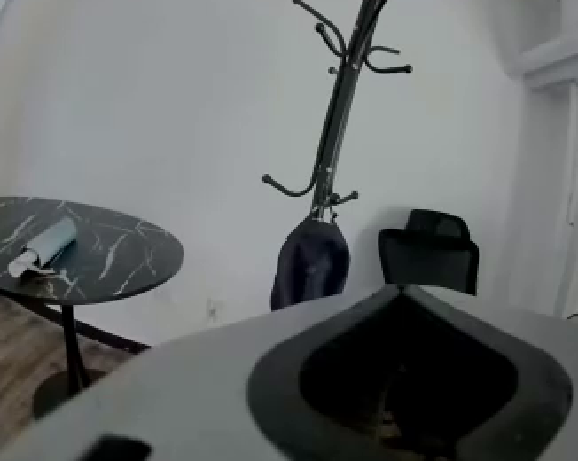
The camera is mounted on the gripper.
Judging from the image, how far is the point at [568, 247] from the point at [415, 59], in centimetres? Just the number.
=> 135.0
So is the point at [415, 59] further from the camera than 200 cm, would you say? Yes or no?
=> no
How far is the point at [222, 281] to the point at [169, 199], in centimetres? Just the number.
=> 41.9
How far does the camera sit from the point at [394, 114], in centimetres? Just the number.
=> 113.8
Calculate the distance from the point at [394, 114] to the point at [348, 66]. Measure in centimetres. Just the number.
=> 75.4
Is the point at [348, 66] or is the point at [222, 281] the farther one from the camera?
=> point at [222, 281]
